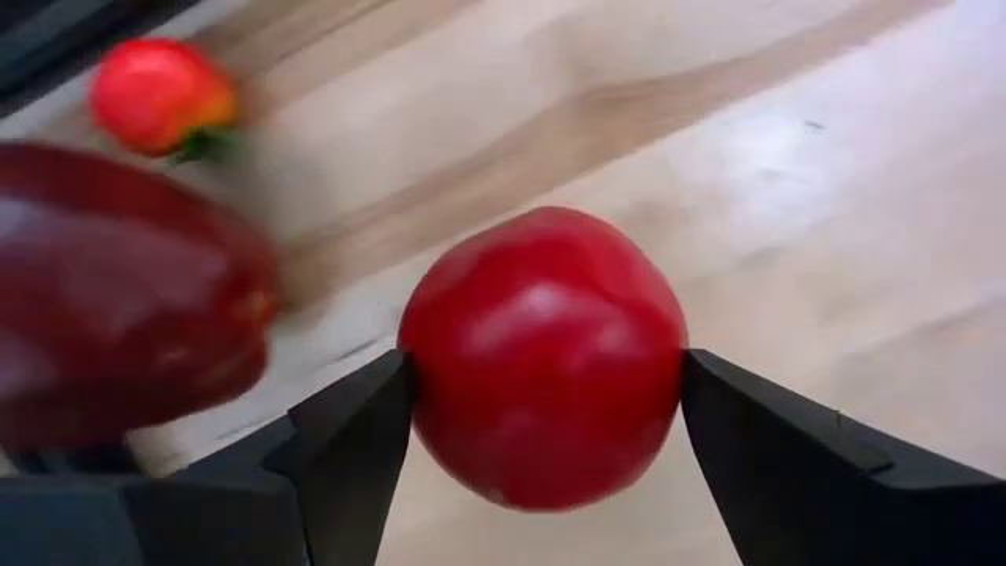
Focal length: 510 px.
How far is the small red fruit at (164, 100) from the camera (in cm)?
13.7
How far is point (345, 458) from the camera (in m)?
0.07
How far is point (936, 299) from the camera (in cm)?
15.7
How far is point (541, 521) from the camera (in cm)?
18.1
